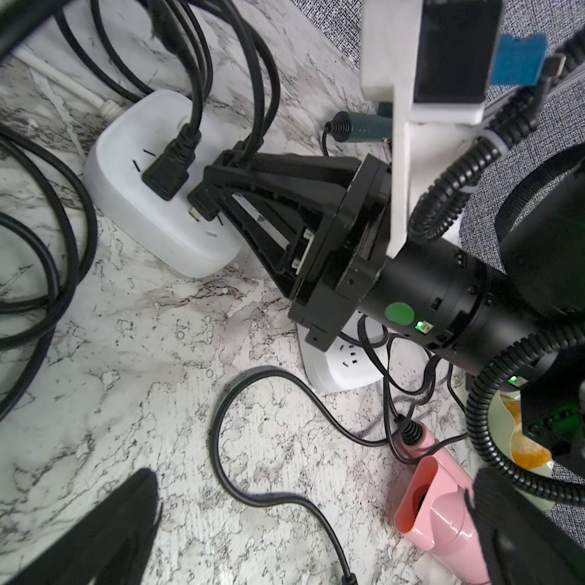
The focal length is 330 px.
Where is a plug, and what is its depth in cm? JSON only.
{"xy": [164, 175], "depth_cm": 18.2}
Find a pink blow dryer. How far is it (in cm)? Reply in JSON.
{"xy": [431, 518], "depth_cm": 29.2}
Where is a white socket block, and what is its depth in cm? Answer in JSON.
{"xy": [197, 244], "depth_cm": 19.5}
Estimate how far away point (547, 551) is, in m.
0.063
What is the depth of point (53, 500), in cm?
14.5
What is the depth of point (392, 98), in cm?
12.4
